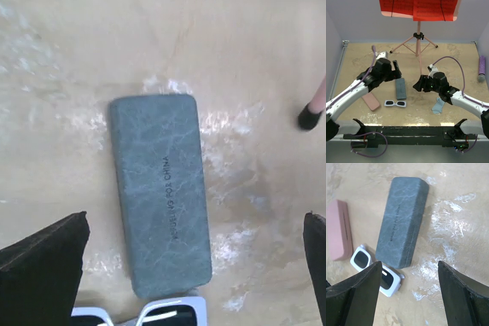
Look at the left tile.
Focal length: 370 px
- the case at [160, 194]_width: 0.07 metres.
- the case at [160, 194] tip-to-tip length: 0.16 metres.
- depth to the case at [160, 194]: 0.29 metres.
